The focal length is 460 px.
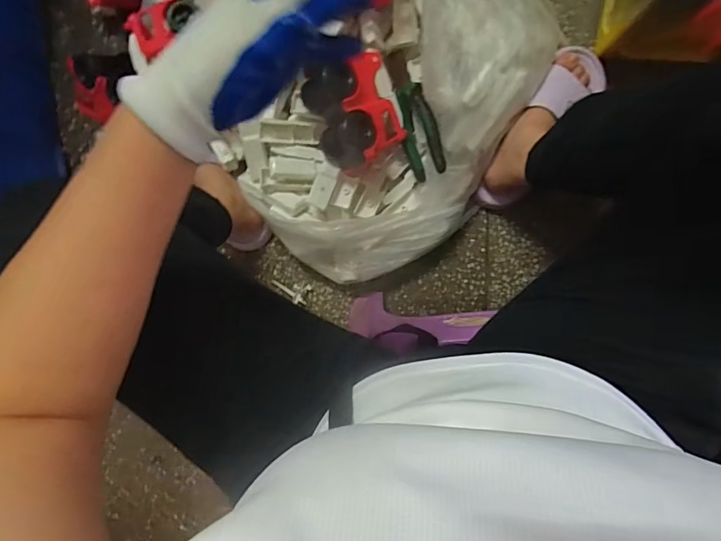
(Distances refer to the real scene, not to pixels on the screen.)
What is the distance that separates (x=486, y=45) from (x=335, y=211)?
0.994 ft

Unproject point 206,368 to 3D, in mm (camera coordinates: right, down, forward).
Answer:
(-139, 88, 413)

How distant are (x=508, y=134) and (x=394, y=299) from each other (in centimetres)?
30.5

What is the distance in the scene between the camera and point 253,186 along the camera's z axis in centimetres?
70.8

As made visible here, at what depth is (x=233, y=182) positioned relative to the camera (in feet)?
2.276

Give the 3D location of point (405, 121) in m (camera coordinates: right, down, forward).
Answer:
(0.065, -0.216, 0.663)

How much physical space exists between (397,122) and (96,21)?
523mm

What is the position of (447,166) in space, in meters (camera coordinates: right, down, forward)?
(0.123, -0.146, 0.643)

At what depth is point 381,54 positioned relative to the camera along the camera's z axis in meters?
0.639

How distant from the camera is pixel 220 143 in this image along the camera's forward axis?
689 millimetres

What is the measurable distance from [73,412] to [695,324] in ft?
1.454

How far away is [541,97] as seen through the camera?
2.026 feet

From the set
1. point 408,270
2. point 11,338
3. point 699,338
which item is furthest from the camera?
point 408,270

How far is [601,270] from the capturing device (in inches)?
16.55

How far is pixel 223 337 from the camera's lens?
427 mm

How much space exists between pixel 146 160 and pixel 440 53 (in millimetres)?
463

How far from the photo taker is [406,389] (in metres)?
0.318

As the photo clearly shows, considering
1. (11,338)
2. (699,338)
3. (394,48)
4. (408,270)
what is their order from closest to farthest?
(11,338)
(699,338)
(394,48)
(408,270)

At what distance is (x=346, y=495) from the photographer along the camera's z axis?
0.176 metres

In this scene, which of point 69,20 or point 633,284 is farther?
point 69,20

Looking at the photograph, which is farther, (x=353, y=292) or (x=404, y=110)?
(x=353, y=292)

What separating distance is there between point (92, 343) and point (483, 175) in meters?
0.554

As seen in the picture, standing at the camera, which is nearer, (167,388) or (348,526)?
(348,526)
